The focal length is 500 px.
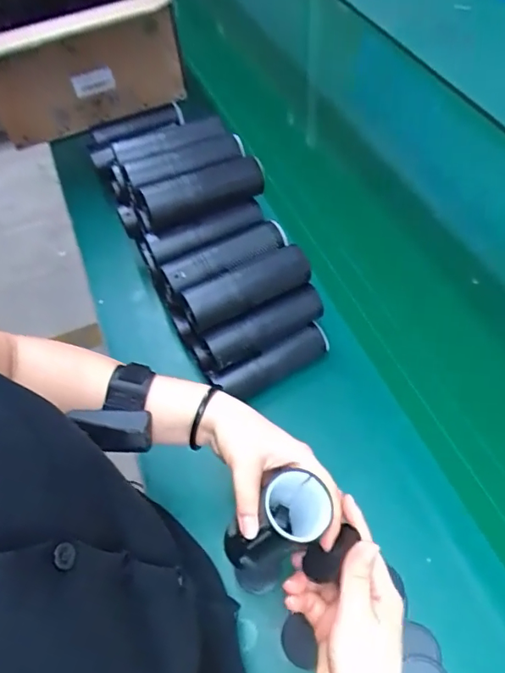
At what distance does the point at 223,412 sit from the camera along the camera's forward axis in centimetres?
43.0

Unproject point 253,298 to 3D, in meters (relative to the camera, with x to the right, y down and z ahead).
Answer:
(0.002, -0.047, 0.628)

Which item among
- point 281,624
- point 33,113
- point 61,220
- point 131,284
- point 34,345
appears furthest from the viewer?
point 61,220

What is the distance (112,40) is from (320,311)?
2.325 feet

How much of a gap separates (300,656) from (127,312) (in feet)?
1.791

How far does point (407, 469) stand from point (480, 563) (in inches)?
4.84

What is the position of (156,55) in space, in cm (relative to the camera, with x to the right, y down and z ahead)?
(-19.2, -56.1, 99.7)

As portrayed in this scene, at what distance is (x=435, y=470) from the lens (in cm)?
61.3

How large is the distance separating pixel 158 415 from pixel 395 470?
13.06 inches

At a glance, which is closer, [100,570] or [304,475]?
[100,570]

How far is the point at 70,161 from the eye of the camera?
1.019 meters

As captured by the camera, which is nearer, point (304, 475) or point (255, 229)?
point (304, 475)

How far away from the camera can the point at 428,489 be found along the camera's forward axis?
1.973ft

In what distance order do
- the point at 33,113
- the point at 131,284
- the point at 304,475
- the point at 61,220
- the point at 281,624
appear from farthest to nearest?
the point at 61,220
the point at 33,113
the point at 131,284
the point at 281,624
the point at 304,475

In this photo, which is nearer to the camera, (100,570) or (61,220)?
(100,570)

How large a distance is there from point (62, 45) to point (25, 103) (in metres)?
0.142

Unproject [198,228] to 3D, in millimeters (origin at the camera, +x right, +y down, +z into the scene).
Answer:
(-73, -147, 679)

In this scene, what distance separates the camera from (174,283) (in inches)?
24.59

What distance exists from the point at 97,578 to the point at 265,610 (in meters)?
0.353

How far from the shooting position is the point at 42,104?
102.4cm

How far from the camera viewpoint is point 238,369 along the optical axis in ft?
2.107

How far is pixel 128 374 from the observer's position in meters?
0.435

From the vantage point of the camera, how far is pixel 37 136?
1.068 m
